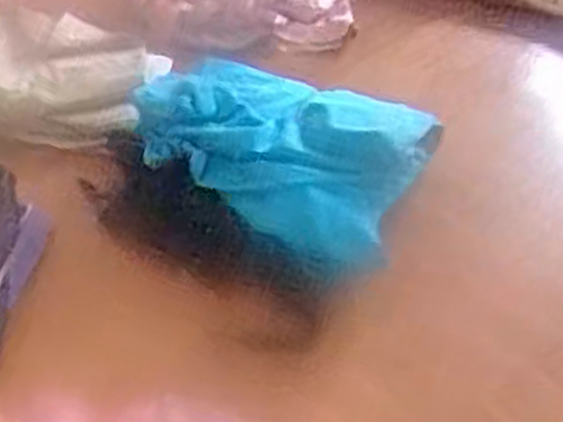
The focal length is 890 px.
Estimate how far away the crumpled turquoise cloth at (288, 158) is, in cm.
88.6
